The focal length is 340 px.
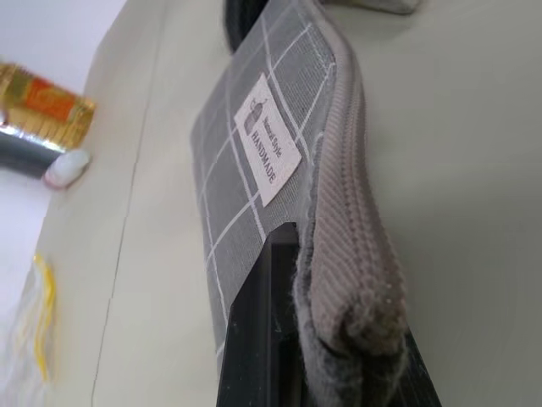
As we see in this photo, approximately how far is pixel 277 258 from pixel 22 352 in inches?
19.45

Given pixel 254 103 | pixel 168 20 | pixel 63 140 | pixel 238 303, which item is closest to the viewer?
pixel 238 303

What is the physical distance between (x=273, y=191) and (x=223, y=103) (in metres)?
0.086

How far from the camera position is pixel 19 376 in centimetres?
38.8

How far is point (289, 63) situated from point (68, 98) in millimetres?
548

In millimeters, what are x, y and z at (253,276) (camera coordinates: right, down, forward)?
(-4, 15, 70)

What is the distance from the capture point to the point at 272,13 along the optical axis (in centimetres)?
15.9

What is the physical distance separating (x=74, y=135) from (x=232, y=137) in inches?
20.00

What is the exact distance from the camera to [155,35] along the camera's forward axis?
44.5cm

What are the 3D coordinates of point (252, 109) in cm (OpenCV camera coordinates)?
(-0.8, -4.2, 14.8)

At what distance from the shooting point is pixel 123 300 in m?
0.259

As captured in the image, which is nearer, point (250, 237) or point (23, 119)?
point (250, 237)

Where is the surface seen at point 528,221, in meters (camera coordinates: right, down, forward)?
(0.067, 0.004, 0.088)

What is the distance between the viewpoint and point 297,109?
0.392ft

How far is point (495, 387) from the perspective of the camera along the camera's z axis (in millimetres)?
81

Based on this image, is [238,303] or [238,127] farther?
[238,127]

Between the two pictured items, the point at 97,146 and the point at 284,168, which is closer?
the point at 284,168

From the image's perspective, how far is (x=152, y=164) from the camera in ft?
0.990

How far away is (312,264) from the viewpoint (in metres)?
0.061

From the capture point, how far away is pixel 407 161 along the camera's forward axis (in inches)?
4.52

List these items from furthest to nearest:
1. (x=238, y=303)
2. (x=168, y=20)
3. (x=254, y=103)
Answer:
(x=168, y=20)
(x=254, y=103)
(x=238, y=303)

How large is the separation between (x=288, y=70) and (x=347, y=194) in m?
0.086

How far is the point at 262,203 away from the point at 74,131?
21.56 inches
